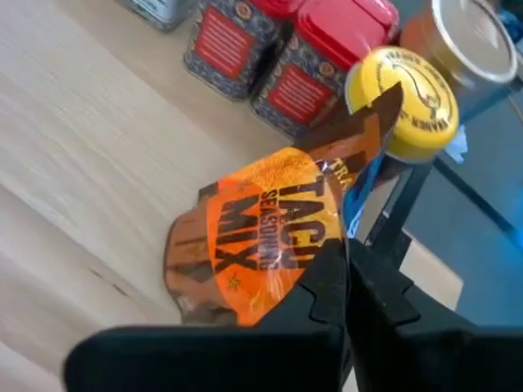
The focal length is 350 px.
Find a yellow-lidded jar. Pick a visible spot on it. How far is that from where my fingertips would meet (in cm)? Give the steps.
Where the fingertips would meet: pixel (345, 253), depth ~ 10.9 cm
Yellow-lidded jar: pixel (426, 125), depth ~ 13.5 cm
Ahead = object depth - fingertip depth = 13.5 - 10.9 = 2.6 cm
Right of the fingertips ~ 3.4 cm
Down from the fingertips ~ -4.4 cm
Straight-line distance = sqrt(ahead**2 + right**2 + down**2) = sqrt(2.6**2 + 3.4**2 + (-4.4)**2) = 6.1 cm
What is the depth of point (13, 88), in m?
0.18
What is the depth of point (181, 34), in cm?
23.0
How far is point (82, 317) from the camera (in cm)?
28.1
